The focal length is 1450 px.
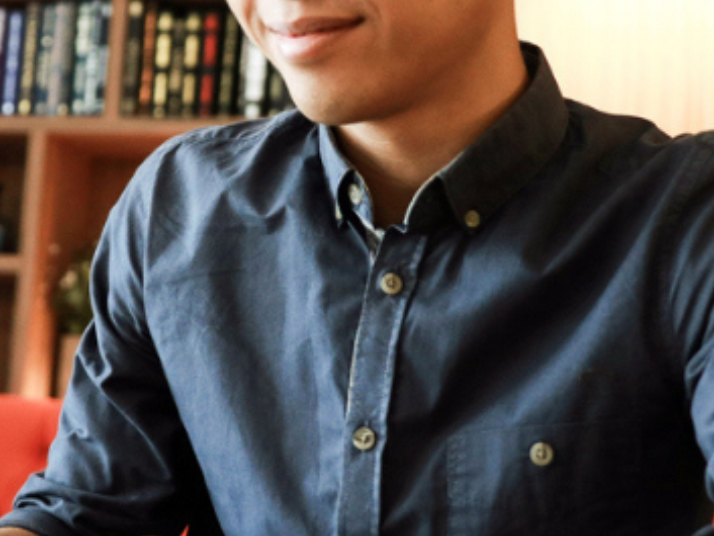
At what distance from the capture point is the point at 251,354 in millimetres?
1134

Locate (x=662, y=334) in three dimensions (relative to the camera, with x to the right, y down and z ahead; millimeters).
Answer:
(207, 45, 1004)

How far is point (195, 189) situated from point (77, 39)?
1861 mm

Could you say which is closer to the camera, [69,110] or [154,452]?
[154,452]

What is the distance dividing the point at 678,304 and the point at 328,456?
0.28 meters

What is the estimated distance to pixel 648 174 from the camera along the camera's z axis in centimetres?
106

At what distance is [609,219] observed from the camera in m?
1.05

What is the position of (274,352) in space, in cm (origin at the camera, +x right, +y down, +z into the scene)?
(-7, 7, 113)

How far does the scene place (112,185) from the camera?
10.6ft

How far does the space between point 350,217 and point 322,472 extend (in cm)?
20

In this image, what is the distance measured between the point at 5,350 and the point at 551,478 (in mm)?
2390

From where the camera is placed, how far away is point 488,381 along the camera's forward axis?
3.45 ft

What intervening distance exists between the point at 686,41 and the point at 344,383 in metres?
2.13

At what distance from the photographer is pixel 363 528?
1.05 metres

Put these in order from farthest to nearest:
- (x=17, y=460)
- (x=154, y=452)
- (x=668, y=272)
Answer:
(x=17, y=460) → (x=154, y=452) → (x=668, y=272)

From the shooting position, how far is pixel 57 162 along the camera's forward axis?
3029mm

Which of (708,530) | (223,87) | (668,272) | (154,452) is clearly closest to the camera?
(708,530)

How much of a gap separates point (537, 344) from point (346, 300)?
5.9 inches

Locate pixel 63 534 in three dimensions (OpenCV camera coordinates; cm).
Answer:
(-23, 21, 114)

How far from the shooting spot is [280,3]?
1.07m

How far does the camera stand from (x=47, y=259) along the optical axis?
3000 mm

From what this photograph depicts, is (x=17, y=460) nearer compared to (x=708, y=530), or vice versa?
(x=708, y=530)

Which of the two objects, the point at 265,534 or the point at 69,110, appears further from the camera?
the point at 69,110
